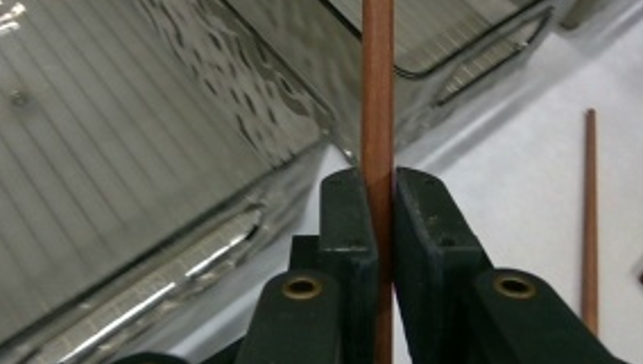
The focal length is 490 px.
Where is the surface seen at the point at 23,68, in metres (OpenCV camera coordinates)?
(-0.147, -0.056, 0.244)

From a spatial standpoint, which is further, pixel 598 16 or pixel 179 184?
pixel 598 16

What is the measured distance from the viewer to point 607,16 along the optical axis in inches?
13.55

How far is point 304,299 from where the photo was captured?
68mm

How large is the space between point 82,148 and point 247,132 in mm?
76

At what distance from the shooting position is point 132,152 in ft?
0.764

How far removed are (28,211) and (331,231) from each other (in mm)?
183

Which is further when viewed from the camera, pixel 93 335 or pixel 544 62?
pixel 544 62

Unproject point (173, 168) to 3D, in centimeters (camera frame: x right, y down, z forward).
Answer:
(-6.9, -0.6, 23.2)

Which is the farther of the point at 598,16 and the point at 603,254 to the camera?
the point at 598,16

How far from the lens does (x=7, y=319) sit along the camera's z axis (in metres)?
0.191

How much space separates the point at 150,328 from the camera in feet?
0.625

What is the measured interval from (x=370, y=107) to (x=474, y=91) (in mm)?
194

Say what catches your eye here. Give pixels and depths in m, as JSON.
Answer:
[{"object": "chopstick", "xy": [376, 73], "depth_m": 0.088}]

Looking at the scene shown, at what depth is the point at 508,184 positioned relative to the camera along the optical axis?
0.854ft

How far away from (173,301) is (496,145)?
7.39 inches

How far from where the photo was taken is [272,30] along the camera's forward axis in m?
0.239

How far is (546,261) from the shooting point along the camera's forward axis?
0.242m
